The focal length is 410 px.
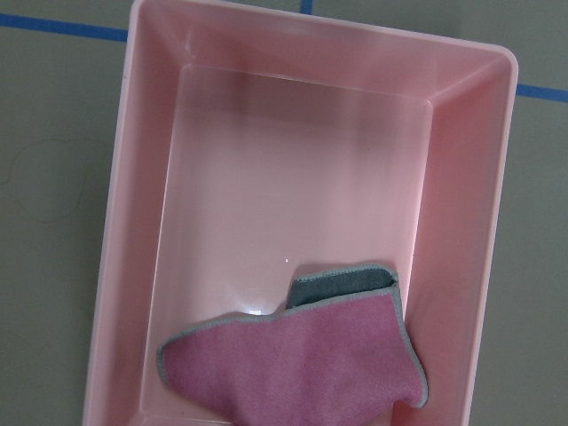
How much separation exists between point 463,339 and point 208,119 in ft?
0.854

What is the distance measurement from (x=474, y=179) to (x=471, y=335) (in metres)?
0.107

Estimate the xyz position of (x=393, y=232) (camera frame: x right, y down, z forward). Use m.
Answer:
(0.097, 0.018, 0.365)

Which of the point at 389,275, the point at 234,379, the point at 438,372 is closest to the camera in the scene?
the point at 438,372

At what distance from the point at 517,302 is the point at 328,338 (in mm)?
183

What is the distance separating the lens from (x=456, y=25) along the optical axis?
0.363m

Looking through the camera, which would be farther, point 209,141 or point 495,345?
point 495,345

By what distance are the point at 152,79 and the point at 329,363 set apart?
0.255 meters

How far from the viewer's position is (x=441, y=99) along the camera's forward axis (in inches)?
13.68

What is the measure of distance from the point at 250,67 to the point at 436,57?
0.479 feet

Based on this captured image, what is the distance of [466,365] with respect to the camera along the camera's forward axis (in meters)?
0.275

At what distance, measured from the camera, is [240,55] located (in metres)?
0.319

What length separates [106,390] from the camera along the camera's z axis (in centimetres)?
27.4

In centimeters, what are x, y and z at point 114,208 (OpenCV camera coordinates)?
(-10.5, -0.2, 25.1)

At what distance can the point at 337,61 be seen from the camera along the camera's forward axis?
0.308 m

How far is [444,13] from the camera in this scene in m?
0.362

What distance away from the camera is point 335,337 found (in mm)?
342

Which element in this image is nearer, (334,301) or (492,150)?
(492,150)

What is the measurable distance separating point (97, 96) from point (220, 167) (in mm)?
118

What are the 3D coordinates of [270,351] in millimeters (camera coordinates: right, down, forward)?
(-12, 115, 337)

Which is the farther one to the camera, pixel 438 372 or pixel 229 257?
pixel 229 257

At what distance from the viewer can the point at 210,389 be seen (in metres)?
0.336

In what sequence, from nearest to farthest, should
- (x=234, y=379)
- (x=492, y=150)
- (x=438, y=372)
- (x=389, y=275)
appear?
(x=492, y=150)
(x=438, y=372)
(x=234, y=379)
(x=389, y=275)
